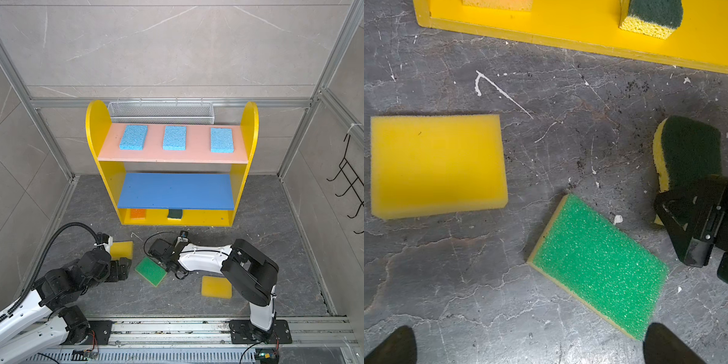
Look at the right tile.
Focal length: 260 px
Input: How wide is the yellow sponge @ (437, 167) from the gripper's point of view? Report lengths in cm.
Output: Approx. 9.8 cm.
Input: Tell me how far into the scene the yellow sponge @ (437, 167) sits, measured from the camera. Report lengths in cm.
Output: Approx. 19.9 cm.
